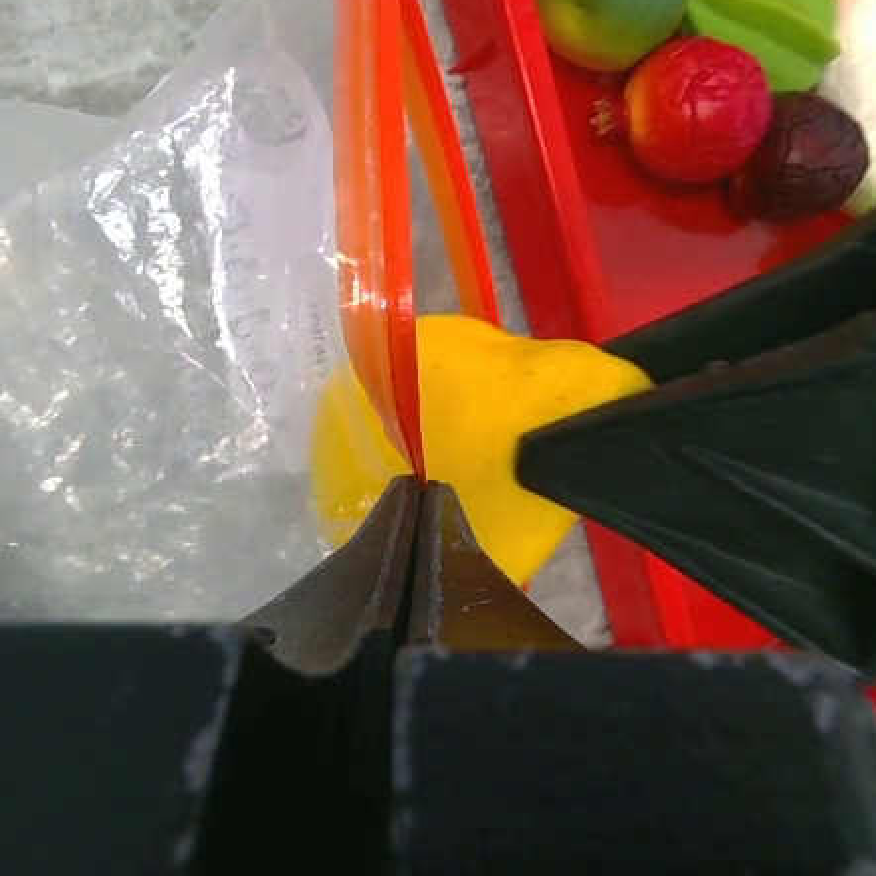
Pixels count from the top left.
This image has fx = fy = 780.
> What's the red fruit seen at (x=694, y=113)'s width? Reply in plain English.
It measures about 6.3 cm.
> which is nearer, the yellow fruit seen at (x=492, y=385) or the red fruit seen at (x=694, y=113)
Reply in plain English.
Closer: the yellow fruit
